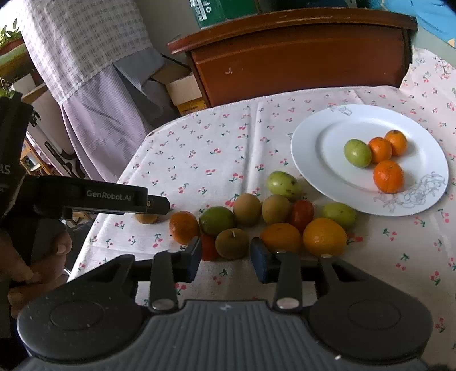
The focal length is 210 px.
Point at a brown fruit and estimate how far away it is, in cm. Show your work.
Location: (231, 243)
Opposite edges: (232, 228), (232, 259)
Size in pixels = 259 − 228 = 31 px
Physical size ≈ 2.6 cm
Distance from the camera = focal length × physical size ÷ size in pixels = 210 × 2.6 ÷ 31 = 17.6 cm
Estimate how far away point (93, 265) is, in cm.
21.8
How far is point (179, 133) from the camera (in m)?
0.39
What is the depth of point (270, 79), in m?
0.36
